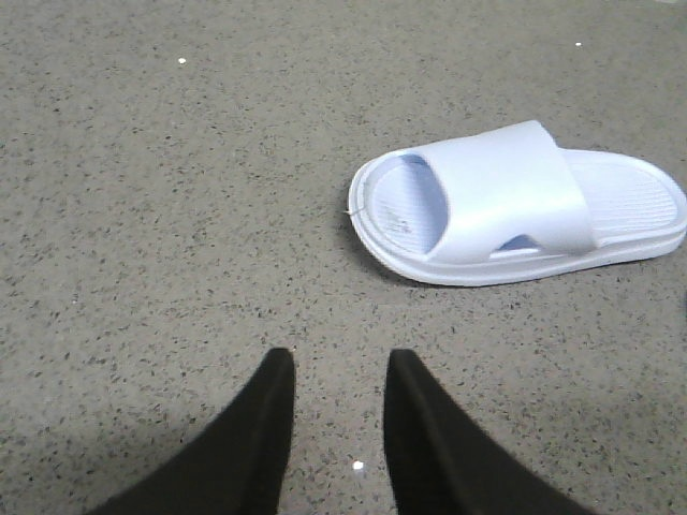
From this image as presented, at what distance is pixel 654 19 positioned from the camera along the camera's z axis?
570 millimetres

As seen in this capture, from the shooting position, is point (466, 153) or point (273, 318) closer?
point (273, 318)

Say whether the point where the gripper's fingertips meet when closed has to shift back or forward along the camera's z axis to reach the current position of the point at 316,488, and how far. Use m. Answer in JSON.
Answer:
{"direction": "forward", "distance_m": 0.115}

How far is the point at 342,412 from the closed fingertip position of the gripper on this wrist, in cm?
14.6

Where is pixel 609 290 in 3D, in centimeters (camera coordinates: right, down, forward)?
(16.6, 3.4, 33.4)

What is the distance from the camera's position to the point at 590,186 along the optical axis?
0.347 m

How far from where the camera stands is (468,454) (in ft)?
0.249

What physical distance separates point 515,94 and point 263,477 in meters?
0.419

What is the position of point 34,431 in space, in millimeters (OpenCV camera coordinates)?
(-127, 80, 219)

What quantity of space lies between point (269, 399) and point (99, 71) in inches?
12.82

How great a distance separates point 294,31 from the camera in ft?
1.371

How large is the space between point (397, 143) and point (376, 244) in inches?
4.54

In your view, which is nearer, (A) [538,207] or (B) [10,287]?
(B) [10,287]

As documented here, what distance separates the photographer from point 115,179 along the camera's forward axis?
11.82 inches

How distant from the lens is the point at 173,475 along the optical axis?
67mm

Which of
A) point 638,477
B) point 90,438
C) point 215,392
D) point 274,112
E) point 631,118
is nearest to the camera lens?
point 90,438

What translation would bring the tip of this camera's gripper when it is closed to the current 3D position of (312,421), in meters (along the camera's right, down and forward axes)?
(-0.014, 0.053, 0.131)

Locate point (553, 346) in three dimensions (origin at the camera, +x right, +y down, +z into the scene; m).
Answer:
(0.118, 0.062, 0.301)

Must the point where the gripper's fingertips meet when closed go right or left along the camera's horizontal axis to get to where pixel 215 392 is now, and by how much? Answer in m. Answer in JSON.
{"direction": "left", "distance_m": 0.059}

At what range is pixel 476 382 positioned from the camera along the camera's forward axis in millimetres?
278

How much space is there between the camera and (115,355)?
244 millimetres

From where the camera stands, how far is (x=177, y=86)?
0.354 meters

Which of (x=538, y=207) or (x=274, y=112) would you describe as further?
(x=274, y=112)

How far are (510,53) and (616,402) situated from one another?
30.9 cm

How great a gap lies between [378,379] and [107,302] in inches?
5.43

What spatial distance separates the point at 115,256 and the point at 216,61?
0.172 m

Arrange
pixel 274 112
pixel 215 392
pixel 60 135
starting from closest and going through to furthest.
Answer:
1. pixel 215 392
2. pixel 60 135
3. pixel 274 112
